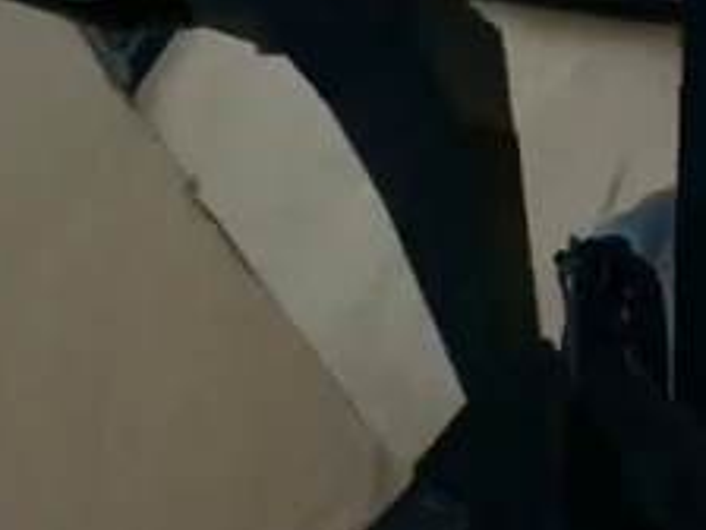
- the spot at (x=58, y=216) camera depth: 338 millimetres
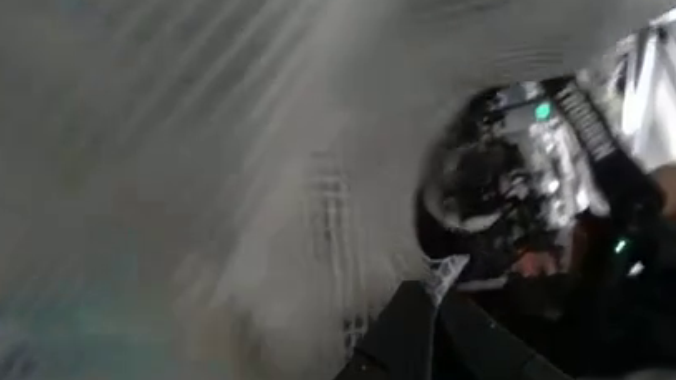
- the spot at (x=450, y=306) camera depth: 90 millimetres
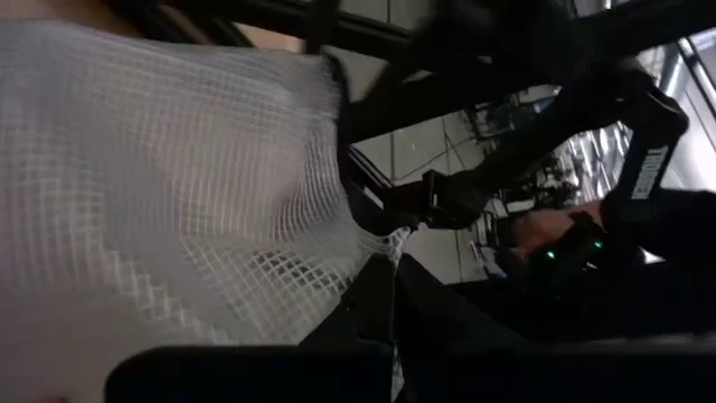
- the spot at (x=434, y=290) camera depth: 78 millimetres
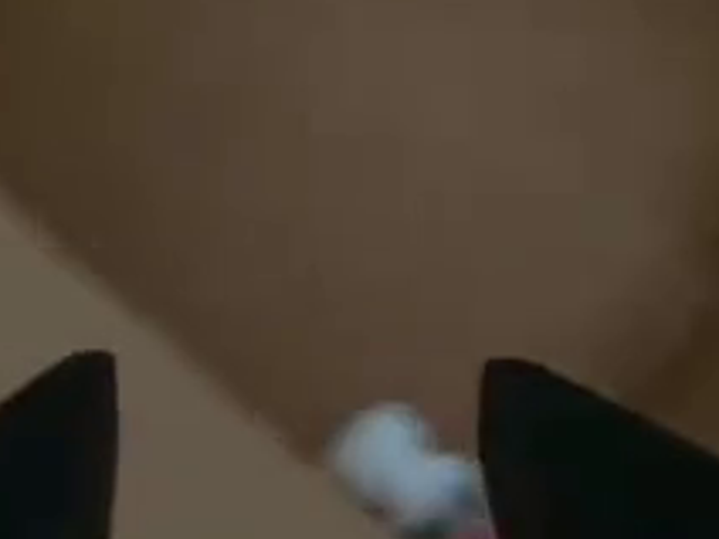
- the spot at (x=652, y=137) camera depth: 383 millimetres
